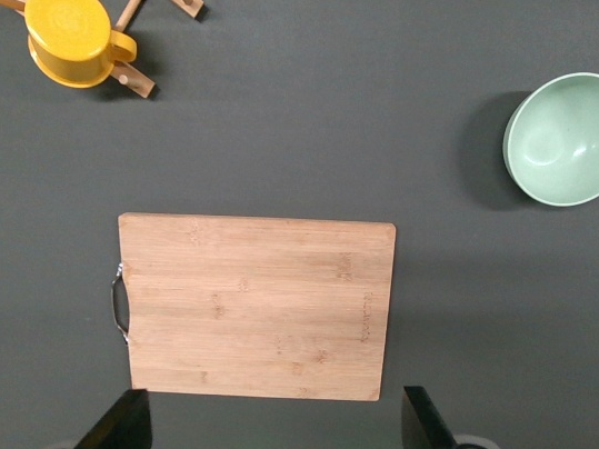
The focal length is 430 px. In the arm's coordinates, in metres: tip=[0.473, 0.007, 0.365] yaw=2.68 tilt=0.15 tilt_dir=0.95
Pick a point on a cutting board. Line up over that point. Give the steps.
Cutting board: pixel (248, 306)
Going straight down, the gripper lands at: (302, 233)
Offset right in the image ≈ -0.070 m
Offset up in the image ≈ -0.091 m
Image right, in the arm's axes = (cos(yaw), sin(yaw)) = (cos(2.68), sin(2.68)) = (-0.895, 0.445)
Image up, in the arm's axes = (-sin(yaw), cos(yaw)) = (-0.445, -0.895)
Move = offset right * image right + offset up * image up = -0.070 * (-0.895, 0.445) + (-0.091) * (-0.445, -0.895) = (0.103, 0.050) m
Goal = tip + move = (0.473, 0.007) + (0.103, 0.050) = (0.576, 0.057) m
Length of the move = sqrt(0.103^2 + 0.050^2) = 0.114 m
Lined up before moving (within 0.02 m)? 0.114 >= 0.02, so no
